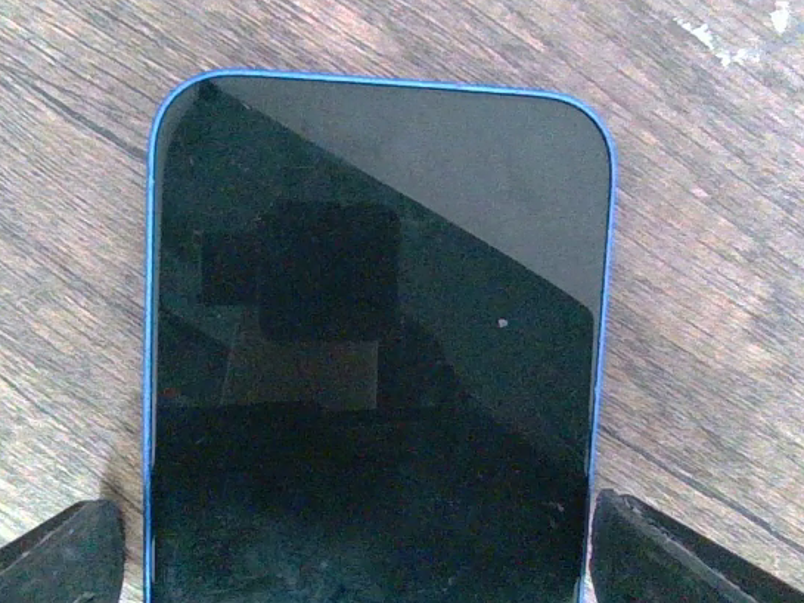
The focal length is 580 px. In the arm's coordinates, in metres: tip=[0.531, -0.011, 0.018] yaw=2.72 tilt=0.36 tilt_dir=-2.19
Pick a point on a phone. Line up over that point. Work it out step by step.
Phone: at (378, 254)
Spot straight below the gripper: (356, 532)
Error right in the image ≈ 0.004 m
Error up in the image ≈ 0.045 m
Image right, in the arm's axes = (cos(yaw), sin(yaw)) = (cos(2.72), sin(2.72)) = (-0.912, 0.409)
Image up, in the arm's axes = (-sin(yaw), cos(yaw)) = (-0.409, -0.912)
Move = error right × image right + error up × image up = 0.004 × (-0.912, 0.409) + 0.045 × (-0.409, -0.912) = (-0.022, -0.039) m
Target = tip + move = (0.531, -0.011) + (-0.022, -0.039) = (0.509, -0.050) m
Length of the move = √((-0.022)² + (-0.039)²) = 0.045 m
Lined up to begin with (within 0.02 m)? 0.045 ≥ 0.02, so no
